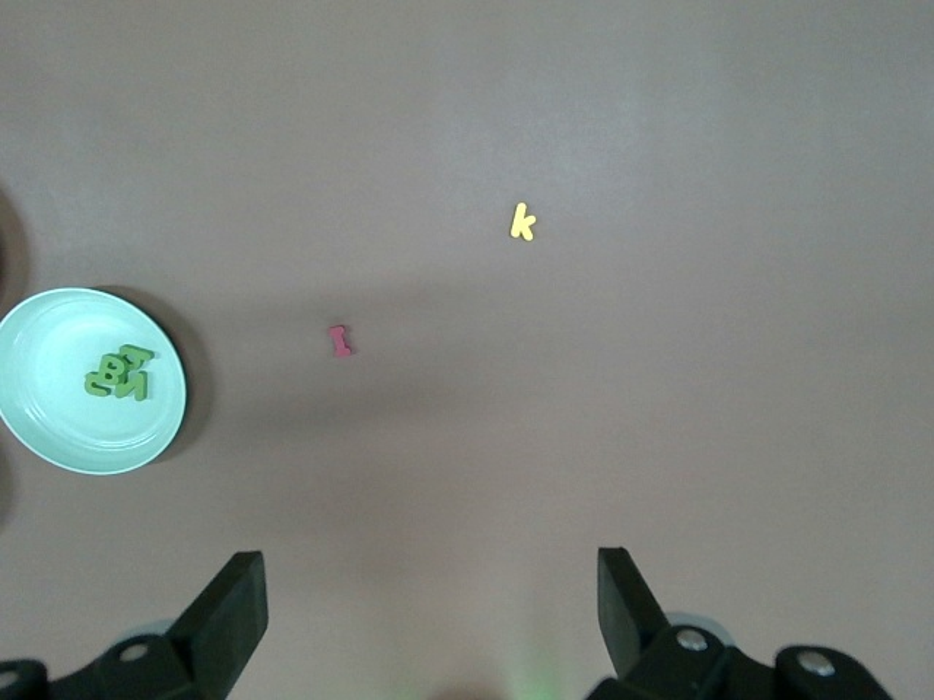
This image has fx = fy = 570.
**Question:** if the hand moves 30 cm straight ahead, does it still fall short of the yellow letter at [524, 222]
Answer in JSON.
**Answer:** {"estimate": true}

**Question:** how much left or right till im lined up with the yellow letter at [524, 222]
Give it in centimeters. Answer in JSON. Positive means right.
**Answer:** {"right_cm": 6.9}

